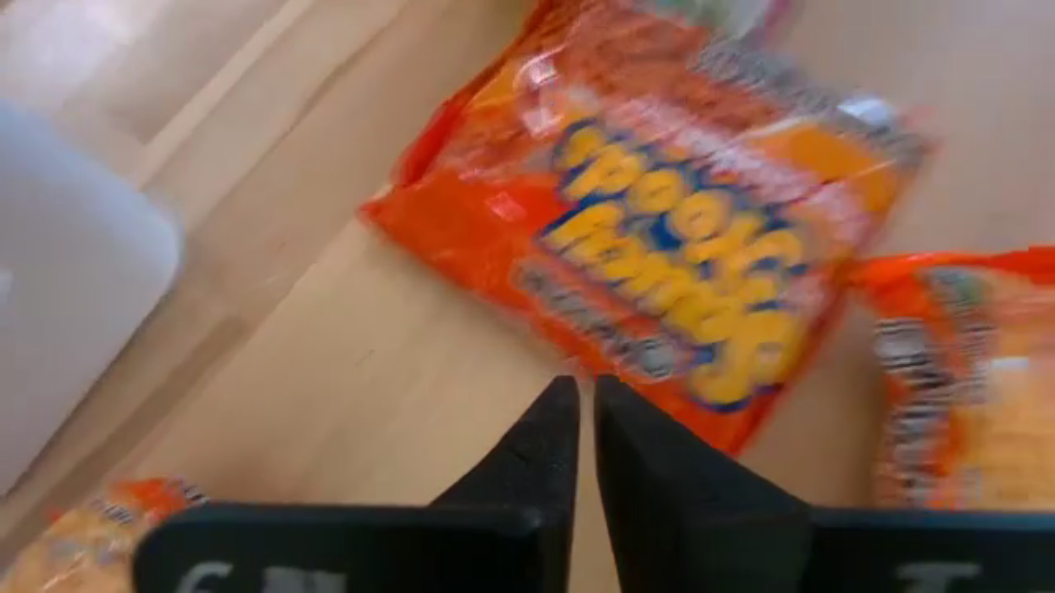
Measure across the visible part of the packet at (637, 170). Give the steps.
True size ≈ 12.7 cm
Opposite edges: (486, 72), (834, 300)
Apparent size = √((834 - 486)² + (300 - 72)²) = 416 px
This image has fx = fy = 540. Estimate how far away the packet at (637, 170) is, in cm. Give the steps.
Depth = focal length · true size / apparent size = 540 · 12.7 / 416 = 16.5 cm
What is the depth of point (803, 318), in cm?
14.4
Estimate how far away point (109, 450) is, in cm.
17.6
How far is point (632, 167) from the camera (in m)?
0.158
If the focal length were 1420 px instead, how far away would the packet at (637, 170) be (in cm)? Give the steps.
Depth = focal length · true size / apparent size = 1420 · 12.7 / 416 = 43.4 cm
